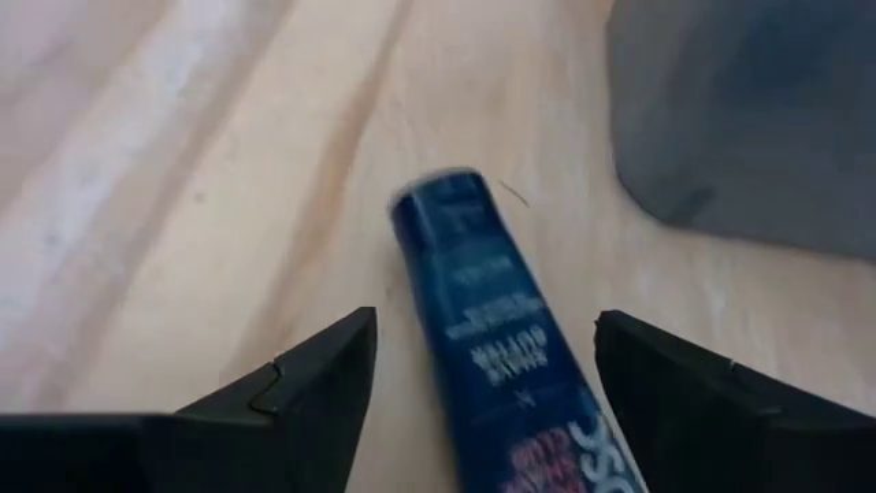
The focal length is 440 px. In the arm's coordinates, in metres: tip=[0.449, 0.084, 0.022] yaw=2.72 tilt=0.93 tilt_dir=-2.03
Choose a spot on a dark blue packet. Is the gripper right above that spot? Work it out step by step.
Dark blue packet: pixel (482, 336)
Where the gripper would land: (483, 323)
Offset right in the image ~ 0.000 m
Offset up in the image ~ -0.004 m
Image right, in the arm's axes = (cos(yaw), sin(yaw)) = (cos(2.72), sin(2.72)) = (-0.912, 0.409)
Image up, in the arm's axes = (-sin(yaw), cos(yaw)) = (-0.409, -0.912)
Move = offset right * image right + offset up * image up = 0.000 * (-0.912, 0.409) + (-0.004) * (-0.409, -0.912) = (0.002, 0.004) m
Goal = tip + move = (0.449, 0.084) + (0.002, 0.004) = (0.451, 0.088) m
Length of the move = sqrt(0.002**2 + 0.004**2) = 0.004 m
Lined up (within 0.02 m)? 0.004 < 0.02, so yes
